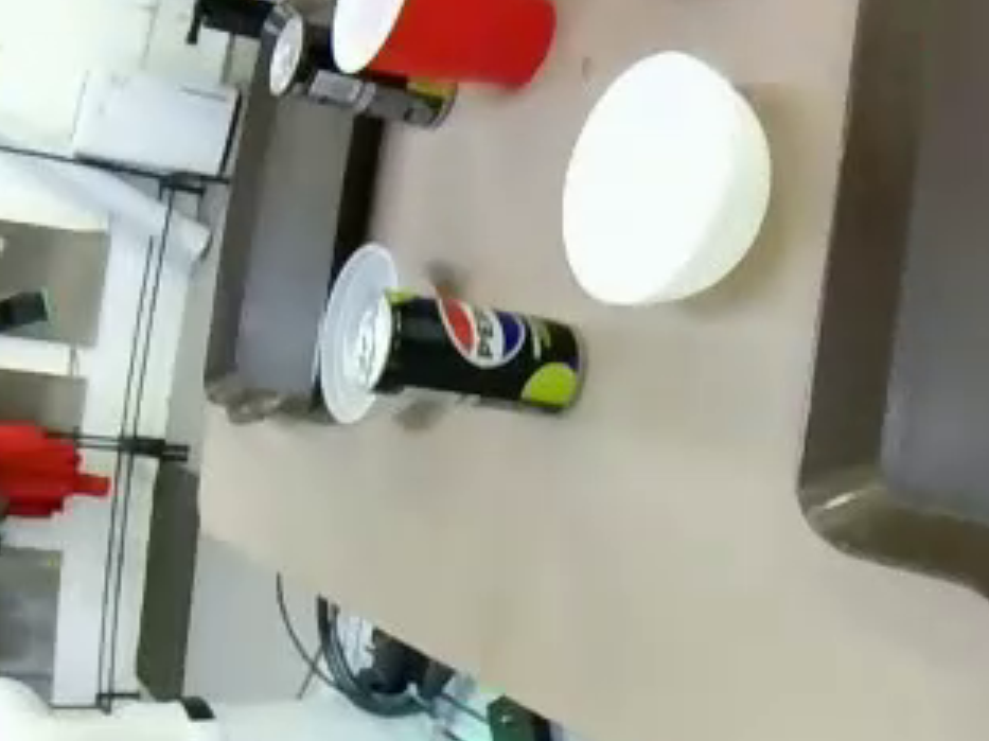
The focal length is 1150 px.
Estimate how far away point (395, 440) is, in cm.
75.4
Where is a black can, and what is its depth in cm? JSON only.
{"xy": [418, 345], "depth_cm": 53.0}
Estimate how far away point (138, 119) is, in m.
3.65
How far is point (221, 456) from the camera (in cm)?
104.1
